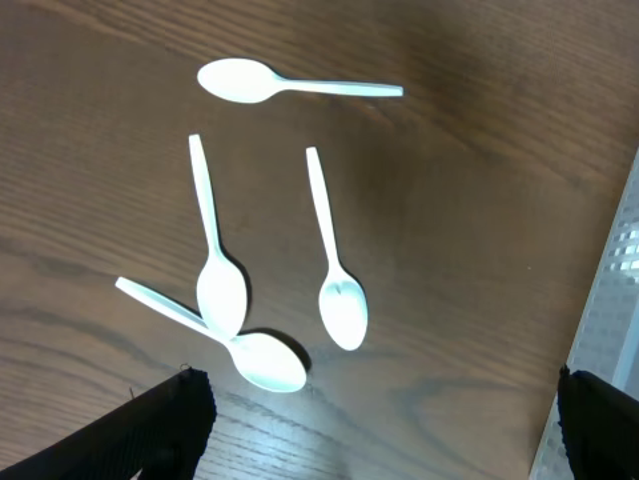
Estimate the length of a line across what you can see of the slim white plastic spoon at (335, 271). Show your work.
Actual span ≈ 17.0 cm
Endpoints: (311, 148), (351, 350)
Apparent span = √((351 − 311)² + (350 − 148)²) = 206 px
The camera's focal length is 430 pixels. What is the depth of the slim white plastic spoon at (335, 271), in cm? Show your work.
Depth = focal length × actual span ÷ apparent span = 430 × 17.0 ÷ 206 = 35.5 cm
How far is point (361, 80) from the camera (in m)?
0.377
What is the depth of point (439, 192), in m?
0.372
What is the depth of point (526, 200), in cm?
37.9
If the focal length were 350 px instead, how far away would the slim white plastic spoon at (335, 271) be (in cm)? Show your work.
Depth = focal length × actual span ÷ apparent span = 350 × 17.0 ÷ 206 = 28.9 cm
